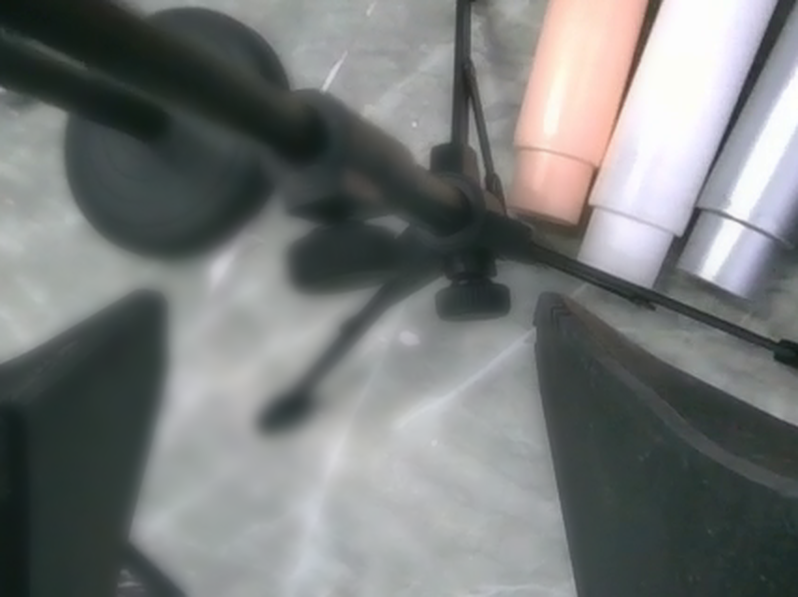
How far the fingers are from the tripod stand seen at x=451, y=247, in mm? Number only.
59
